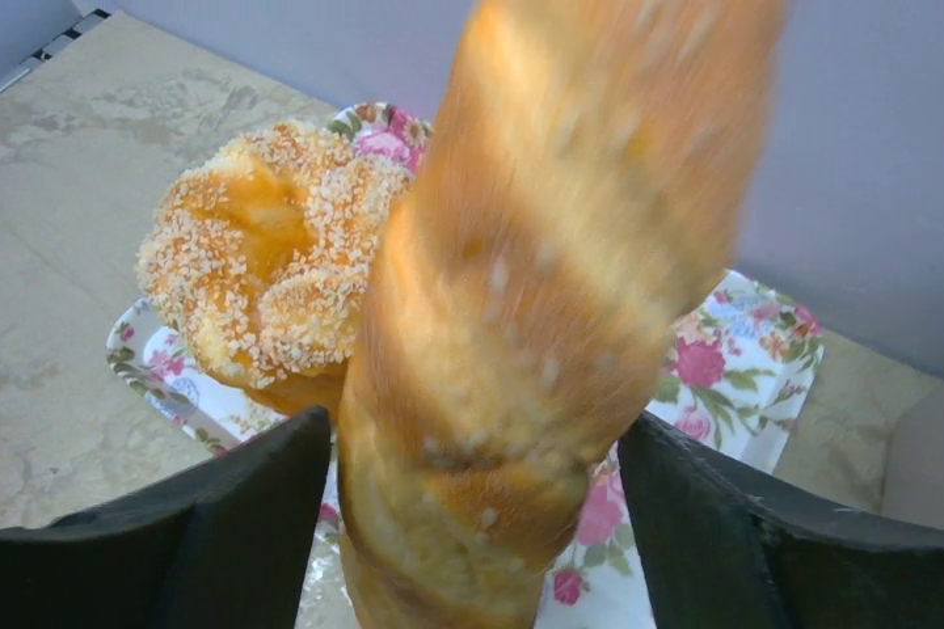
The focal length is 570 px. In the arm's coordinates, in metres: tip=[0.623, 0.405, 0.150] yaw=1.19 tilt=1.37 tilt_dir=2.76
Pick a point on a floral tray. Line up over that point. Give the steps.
Floral tray: pixel (746, 353)
Going straight down, the gripper lands at: (473, 423)
Offset right in the image ≈ 0.129 m
Offset up in the image ≈ 0.078 m
Image right, in the arm's axes = (cos(yaw), sin(yaw)) = (cos(1.19), sin(1.19)) = (0.372, 0.928)
Image up, in the arm's axes = (-sin(yaw), cos(yaw)) = (-0.928, 0.372)
Move = offset right * image right + offset up * image up = 0.129 * (0.372, 0.928) + 0.078 * (-0.928, 0.372) = (-0.024, 0.149) m
Goal = tip + move = (0.623, 0.405) + (-0.024, 0.149) = (0.599, 0.554) m
Distance to move = sqrt((-0.024)^2 + 0.149^2) = 0.151 m
Lined up to begin with (within 0.02 m)? 0.151 >= 0.02, so no
